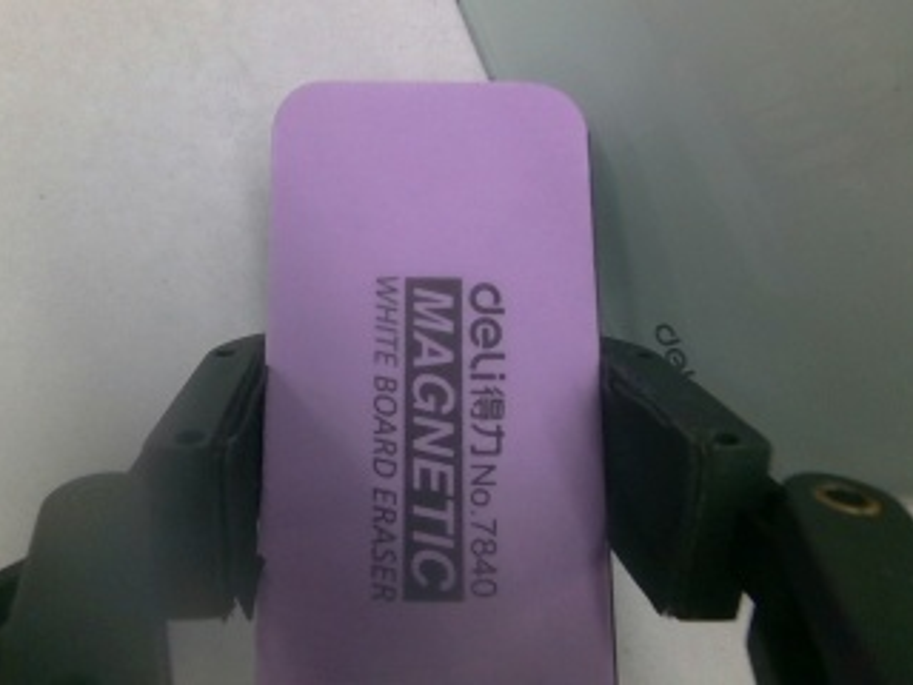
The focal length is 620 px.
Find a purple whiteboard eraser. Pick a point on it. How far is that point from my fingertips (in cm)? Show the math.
Where the fingertips would meet: at (419, 378), depth ≈ 11.2 cm
Purple whiteboard eraser: at (435, 577), depth ≈ 7.3 cm
Ahead = object depth − fingertip depth = 7.3 − 11.2 = -3.9 cm
Right of the fingertips ≈ -0.1 cm
Down from the fingertips ≈ 2.1 cm
Distance = √(ahead² + right² + down²) = √((-3.9)² + (-0.1)² + 2.1²) = 4.4 cm
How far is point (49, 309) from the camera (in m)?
0.119
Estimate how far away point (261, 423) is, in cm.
7.8
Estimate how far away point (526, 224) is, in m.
0.080
